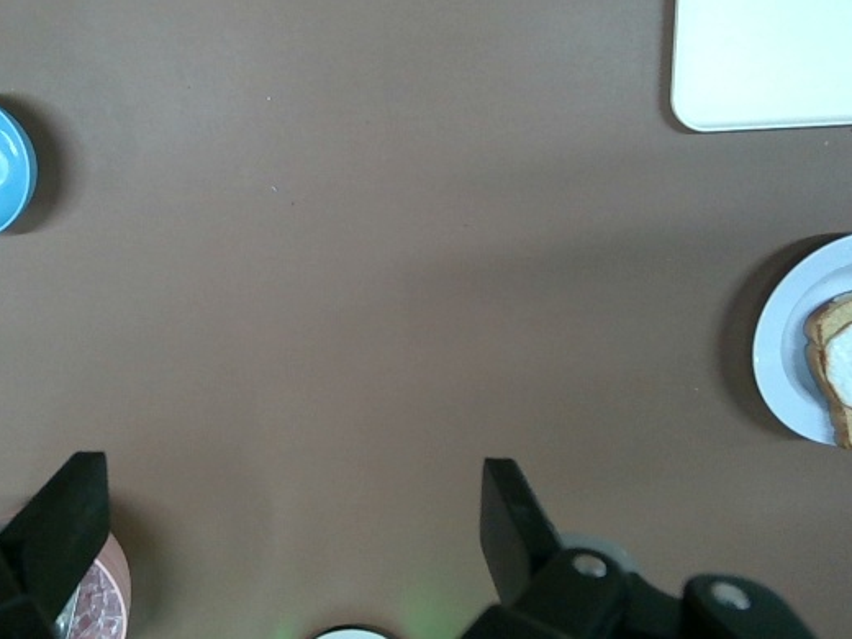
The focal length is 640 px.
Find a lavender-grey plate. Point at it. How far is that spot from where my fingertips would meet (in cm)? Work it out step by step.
Where the fingertips would meet: pixel (296, 492), depth: about 16.4 cm
Lavender-grey plate: pixel (785, 344), depth: about 61.8 cm
Forward = object depth - fingertip depth = 61.8 - 16.4 = 45.4 cm
Right of the fingertips: about 45.2 cm
Down from the fingertips: about 2.8 cm
Straight-line distance = sqrt(forward^2 + right^2 + down^2) = sqrt(45.4^2 + 45.2^2 + 2.8^2) = 64.1 cm
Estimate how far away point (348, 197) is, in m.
0.623
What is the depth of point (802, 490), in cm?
67.6
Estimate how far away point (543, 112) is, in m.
0.605
